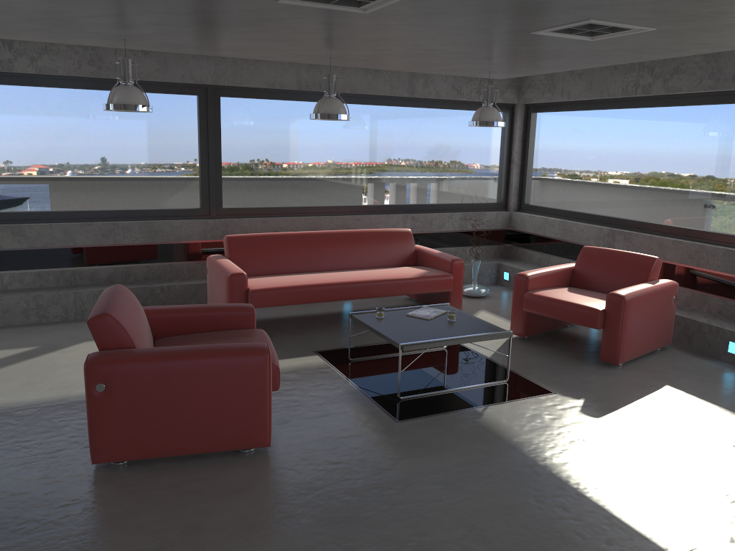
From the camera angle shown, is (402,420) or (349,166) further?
(349,166)

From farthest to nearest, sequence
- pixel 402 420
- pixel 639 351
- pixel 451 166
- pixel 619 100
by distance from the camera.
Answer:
1. pixel 451 166
2. pixel 619 100
3. pixel 639 351
4. pixel 402 420

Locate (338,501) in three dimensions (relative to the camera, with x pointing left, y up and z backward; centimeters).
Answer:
(15, -121, -339)

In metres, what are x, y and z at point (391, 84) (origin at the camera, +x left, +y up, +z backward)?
(-0.30, 2.38, -7.93)

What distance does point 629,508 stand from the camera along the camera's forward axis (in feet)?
11.2

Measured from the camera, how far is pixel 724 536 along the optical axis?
10.4ft

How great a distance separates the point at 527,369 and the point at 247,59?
453cm

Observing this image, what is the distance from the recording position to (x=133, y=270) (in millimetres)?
7038

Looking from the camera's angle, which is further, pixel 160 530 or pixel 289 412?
pixel 289 412

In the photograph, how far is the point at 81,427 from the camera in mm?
4163

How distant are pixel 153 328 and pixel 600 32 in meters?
3.74

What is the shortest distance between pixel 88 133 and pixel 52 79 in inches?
24.0

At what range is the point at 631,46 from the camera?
4.80 m

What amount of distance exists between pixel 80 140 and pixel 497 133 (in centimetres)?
537

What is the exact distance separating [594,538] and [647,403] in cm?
199

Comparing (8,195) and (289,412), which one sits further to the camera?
(8,195)

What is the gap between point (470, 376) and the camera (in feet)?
17.4

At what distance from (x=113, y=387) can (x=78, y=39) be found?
317cm

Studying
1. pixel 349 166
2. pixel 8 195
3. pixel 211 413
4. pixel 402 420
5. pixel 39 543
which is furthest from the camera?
pixel 349 166

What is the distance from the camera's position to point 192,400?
3680 millimetres

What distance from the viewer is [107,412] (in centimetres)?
357

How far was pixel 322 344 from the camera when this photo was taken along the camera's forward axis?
19.8 feet

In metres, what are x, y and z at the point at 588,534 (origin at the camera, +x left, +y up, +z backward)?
(-1.10, -1.29, -3.16)
